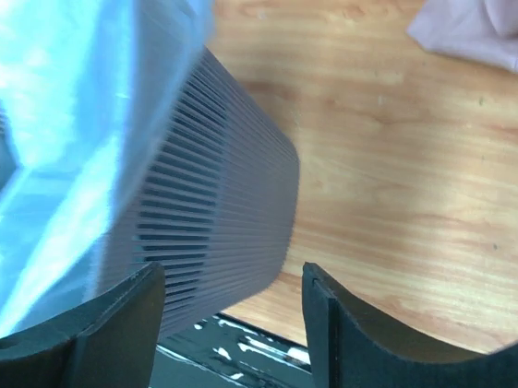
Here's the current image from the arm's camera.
**If the pink garment located at (x=511, y=34) were pushed sideways toward the image's nearest edge, would it go right or left?**
right

**Gust hitting the pink garment located at (x=511, y=34) on its outward-facing side: would it move left or right in the photo?**
left

